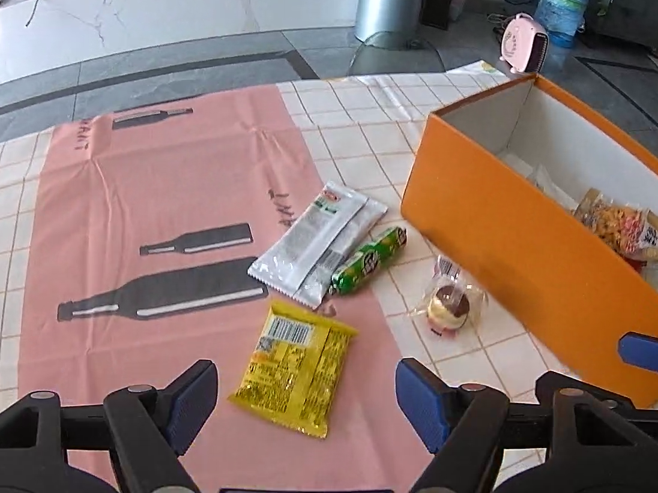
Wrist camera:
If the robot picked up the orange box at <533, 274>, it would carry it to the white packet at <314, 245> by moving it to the left in the frame.
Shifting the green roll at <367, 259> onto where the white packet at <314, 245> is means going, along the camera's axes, 4 cm to the left, 1 cm up and 2 cm forward.
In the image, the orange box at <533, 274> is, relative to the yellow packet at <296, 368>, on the right.
